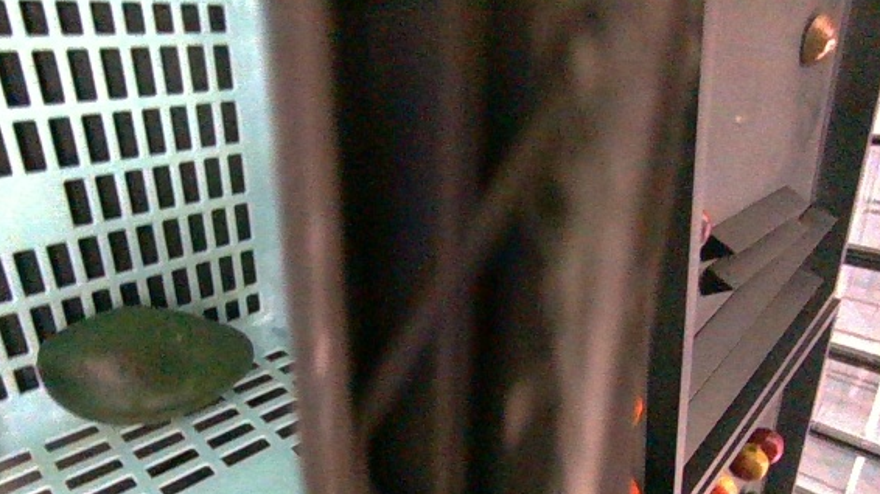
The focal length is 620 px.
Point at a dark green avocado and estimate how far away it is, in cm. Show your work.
Pixel: (146, 368)
Edge pixels: (38, 365), (252, 365)
Apparent size = 252 − 38 = 214 px
Actual size ≈ 9.9 cm
Depth = focal length × actual size / apparent size = 620 × 9.9 / 214 = 28.7 cm
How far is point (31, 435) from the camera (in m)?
0.289
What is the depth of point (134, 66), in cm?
28.0
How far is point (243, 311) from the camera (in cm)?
35.8
